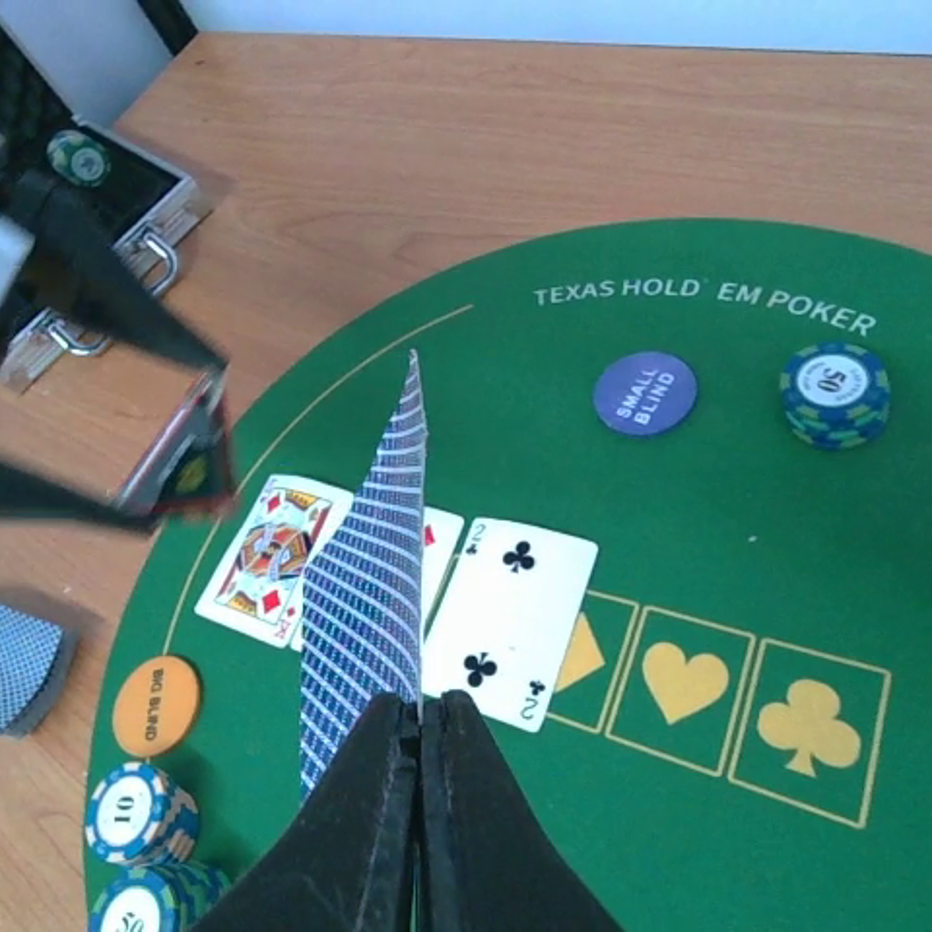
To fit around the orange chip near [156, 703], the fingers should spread 2.0 inches.
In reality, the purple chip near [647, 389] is 1.8 inches wide.
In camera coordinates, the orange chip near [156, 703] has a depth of 14.5 inches.
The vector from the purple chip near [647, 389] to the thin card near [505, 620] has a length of 5.0 inches.
